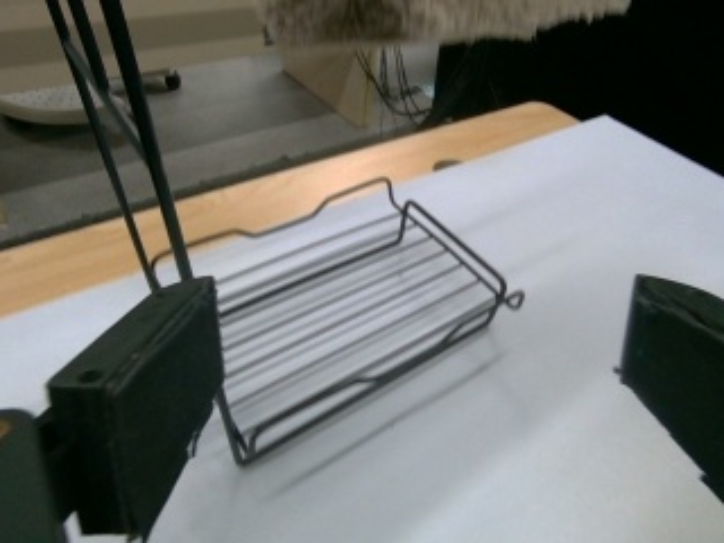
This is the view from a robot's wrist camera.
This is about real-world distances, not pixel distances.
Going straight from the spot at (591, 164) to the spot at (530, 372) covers 32 cm.
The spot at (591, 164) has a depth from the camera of 55 cm.
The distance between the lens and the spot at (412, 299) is 37 cm.
